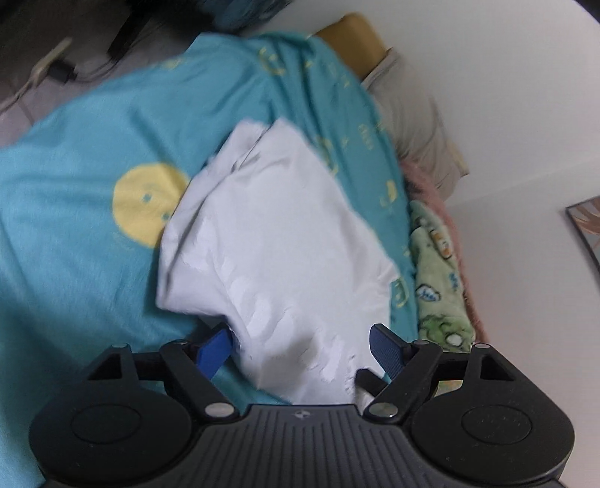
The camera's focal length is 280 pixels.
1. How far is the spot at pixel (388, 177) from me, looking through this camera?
approx. 84.3 cm
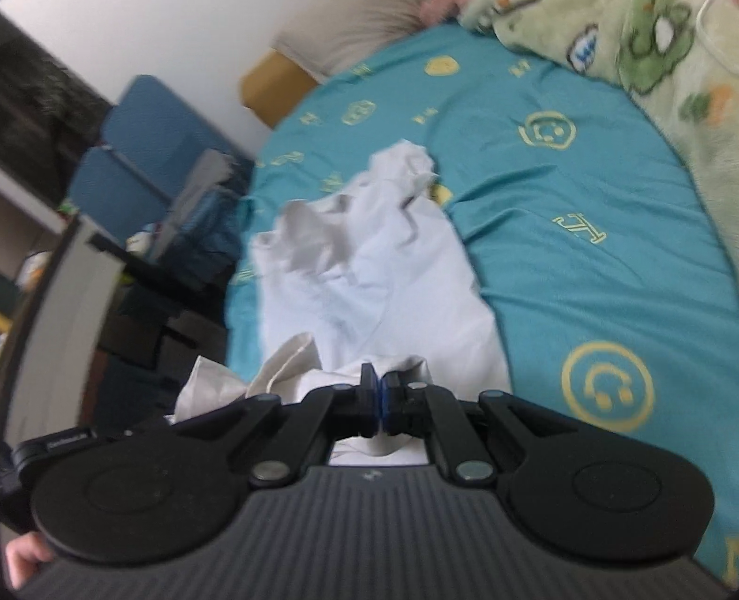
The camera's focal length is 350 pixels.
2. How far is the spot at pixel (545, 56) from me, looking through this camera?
approx. 41.4 cm
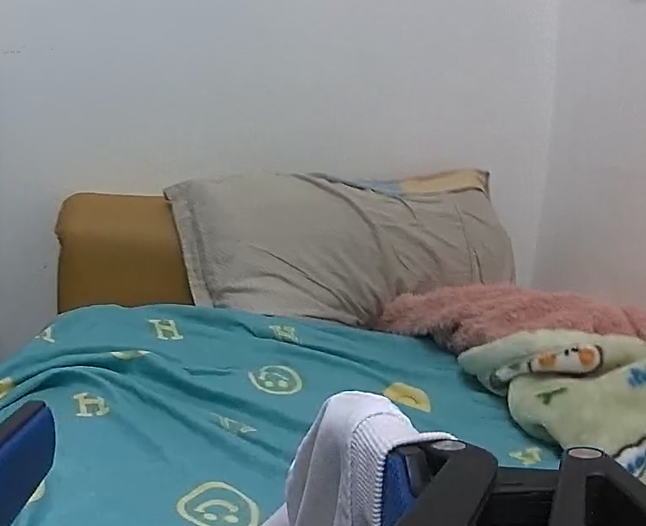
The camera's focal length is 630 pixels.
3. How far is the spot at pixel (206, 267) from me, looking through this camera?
approx. 114.6 cm
